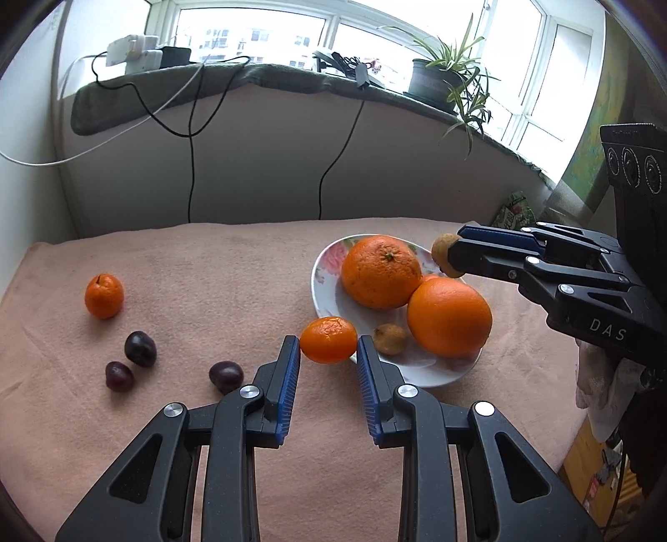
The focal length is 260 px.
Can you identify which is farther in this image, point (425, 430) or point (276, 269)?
point (276, 269)

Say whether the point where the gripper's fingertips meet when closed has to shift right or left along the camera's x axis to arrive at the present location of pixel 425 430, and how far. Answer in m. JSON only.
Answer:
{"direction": "right", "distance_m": 0.028}

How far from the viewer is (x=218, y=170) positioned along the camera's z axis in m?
0.358

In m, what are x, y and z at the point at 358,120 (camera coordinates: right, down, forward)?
(0.053, -0.274, 0.385)

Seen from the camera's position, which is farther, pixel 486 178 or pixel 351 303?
pixel 486 178

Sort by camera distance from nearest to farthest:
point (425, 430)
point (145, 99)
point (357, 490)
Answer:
point (425, 430), point (357, 490), point (145, 99)

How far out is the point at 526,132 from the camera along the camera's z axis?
133.6cm

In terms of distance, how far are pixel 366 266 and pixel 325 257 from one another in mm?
46

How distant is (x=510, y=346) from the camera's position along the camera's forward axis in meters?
0.246

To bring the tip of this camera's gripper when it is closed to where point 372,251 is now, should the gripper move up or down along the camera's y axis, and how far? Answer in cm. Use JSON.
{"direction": "up", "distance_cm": 5.7}

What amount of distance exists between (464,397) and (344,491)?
13.4 centimetres

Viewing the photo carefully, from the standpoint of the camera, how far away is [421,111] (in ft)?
1.334

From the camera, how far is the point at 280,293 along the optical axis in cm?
23.5

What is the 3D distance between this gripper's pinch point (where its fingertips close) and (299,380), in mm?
69

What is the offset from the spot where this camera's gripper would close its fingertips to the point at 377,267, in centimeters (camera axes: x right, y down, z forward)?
(4.0, -4.3, 7.7)

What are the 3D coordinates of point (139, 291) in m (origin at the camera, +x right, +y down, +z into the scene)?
(-0.179, 0.013, 0.195)

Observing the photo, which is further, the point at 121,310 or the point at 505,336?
the point at 505,336

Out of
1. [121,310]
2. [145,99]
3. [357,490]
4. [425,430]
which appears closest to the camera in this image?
[425,430]

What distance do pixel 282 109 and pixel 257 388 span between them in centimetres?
39.0

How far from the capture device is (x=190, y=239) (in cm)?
25.5

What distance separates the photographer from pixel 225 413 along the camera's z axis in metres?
0.066

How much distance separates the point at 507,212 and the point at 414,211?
43.1 centimetres

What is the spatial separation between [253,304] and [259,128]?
0.928 feet

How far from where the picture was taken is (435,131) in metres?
0.448

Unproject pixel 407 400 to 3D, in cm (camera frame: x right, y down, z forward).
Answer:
(2.5, 3.9, 7.2)

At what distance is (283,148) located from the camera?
0.376m

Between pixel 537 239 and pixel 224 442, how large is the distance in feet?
0.627
